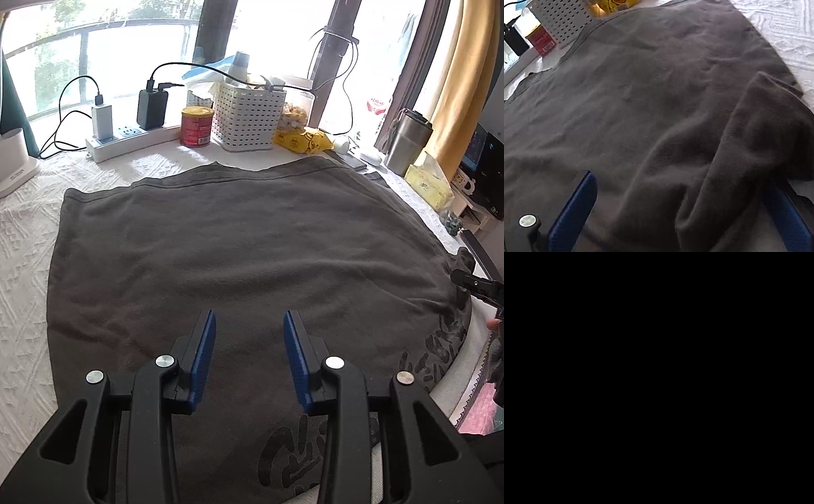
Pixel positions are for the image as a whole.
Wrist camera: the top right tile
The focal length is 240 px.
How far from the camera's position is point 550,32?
15.51 inches

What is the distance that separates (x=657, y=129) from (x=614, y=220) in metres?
0.068

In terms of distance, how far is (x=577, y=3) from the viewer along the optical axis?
14.55 inches

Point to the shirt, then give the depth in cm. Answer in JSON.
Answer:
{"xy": [623, 93], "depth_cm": 21.2}

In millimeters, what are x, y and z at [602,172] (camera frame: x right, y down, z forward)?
(-42, 35, 173)

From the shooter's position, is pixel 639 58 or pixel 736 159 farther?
pixel 639 58

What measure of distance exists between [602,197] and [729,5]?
0.708ft

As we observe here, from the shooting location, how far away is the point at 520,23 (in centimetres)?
44.0

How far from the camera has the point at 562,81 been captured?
0.296m

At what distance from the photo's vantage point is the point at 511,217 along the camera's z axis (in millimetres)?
197

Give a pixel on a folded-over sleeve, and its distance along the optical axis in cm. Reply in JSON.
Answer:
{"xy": [779, 132], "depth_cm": 9.5}

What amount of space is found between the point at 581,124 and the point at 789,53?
194 millimetres

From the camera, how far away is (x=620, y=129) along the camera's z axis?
0.618 ft

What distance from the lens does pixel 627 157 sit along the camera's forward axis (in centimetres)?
16.7

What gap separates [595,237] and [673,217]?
59 mm

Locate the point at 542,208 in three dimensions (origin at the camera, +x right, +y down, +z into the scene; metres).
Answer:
(-0.101, 0.073, 0.183)

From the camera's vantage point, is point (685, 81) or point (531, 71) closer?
point (685, 81)

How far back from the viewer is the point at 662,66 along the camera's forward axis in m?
0.194

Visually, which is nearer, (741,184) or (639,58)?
(741,184)
